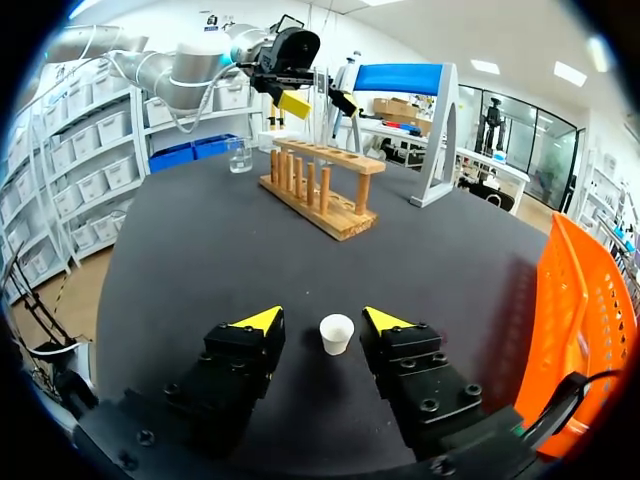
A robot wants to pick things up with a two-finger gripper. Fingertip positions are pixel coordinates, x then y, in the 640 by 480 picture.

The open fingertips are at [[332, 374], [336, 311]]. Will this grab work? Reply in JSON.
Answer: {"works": true}

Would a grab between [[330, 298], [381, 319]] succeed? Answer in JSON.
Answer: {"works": false, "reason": "misses"}

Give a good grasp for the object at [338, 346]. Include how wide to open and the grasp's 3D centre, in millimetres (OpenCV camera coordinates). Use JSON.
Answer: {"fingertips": [[305, 336], [365, 343]], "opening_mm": 42, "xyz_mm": [8, 74, 132]}

